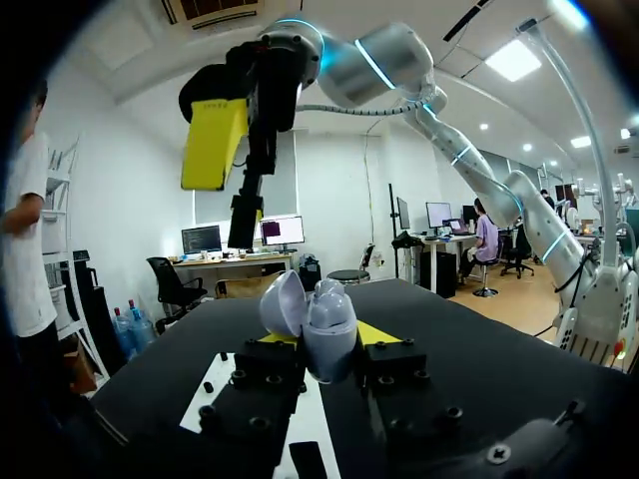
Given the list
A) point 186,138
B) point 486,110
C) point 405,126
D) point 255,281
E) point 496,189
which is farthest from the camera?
point 405,126

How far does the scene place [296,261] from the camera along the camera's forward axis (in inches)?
110.95

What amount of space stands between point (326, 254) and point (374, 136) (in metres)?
2.016

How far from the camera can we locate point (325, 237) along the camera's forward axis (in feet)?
9.491

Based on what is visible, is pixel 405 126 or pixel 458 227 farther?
pixel 405 126

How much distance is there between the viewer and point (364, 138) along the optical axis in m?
2.954

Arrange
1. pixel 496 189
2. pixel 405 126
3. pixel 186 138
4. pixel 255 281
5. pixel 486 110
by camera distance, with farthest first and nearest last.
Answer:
pixel 405 126 → pixel 186 138 → pixel 486 110 → pixel 255 281 → pixel 496 189

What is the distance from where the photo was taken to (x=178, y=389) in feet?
0.575

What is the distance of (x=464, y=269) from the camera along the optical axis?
236.7 cm

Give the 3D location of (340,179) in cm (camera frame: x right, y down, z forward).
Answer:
(16.5, -92.0, 290.3)

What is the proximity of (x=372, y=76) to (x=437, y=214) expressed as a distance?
2745 mm

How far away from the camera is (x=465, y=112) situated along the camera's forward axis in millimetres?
2018

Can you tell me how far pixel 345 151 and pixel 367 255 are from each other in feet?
6.352

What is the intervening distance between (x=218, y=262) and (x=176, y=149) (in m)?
2.063

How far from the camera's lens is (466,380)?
0.558ft

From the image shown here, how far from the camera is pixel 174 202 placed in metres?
2.425

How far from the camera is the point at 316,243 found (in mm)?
2878

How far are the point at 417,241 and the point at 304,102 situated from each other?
2.079 metres

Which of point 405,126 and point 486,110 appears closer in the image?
point 486,110

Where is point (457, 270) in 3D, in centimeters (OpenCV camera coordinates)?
(201.5, 42.9, 284.6)

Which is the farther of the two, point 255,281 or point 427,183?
point 427,183

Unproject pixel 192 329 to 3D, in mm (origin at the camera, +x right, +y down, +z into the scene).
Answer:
(-310, 195, 373)

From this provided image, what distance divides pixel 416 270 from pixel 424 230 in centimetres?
66.2
